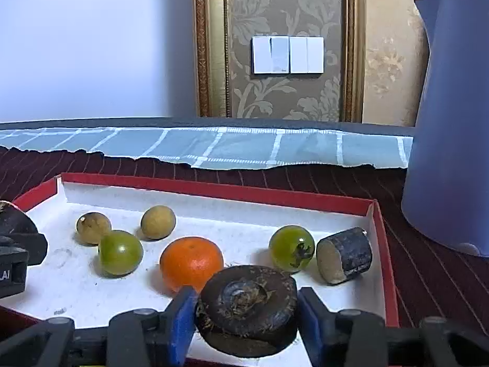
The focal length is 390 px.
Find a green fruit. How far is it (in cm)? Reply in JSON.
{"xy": [292, 244], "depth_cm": 27.0}
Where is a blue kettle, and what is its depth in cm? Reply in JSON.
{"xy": [485, 166], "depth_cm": 27.3}
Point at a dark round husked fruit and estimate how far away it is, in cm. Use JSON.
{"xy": [246, 305], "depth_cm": 12.7}
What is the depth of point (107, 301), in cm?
25.4
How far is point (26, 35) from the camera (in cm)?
85.6
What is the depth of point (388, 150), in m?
0.52
